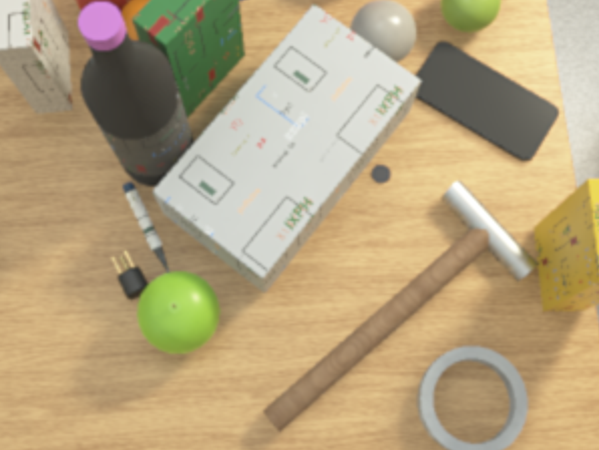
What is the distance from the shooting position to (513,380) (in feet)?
2.858

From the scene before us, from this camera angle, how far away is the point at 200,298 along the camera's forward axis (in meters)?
0.845

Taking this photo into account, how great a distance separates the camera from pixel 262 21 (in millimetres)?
976

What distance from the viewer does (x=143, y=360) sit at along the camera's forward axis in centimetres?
89.5

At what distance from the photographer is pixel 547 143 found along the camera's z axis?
94.9 cm

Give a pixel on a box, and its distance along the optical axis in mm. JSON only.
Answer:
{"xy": [195, 27], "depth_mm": 801}

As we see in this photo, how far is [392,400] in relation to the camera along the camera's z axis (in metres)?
0.890

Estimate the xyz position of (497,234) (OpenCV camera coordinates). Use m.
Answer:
(0.190, 0.008, 0.900)

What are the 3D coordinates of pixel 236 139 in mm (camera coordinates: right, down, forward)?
(-58, -78, 854)

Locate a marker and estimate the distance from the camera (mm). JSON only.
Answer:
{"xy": [145, 221], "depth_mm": 913}

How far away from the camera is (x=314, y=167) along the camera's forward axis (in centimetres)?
84.9

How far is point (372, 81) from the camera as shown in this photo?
0.869 m

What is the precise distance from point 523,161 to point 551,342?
18.1 centimetres

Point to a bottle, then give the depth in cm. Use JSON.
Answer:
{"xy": [133, 97], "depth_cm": 72.9}
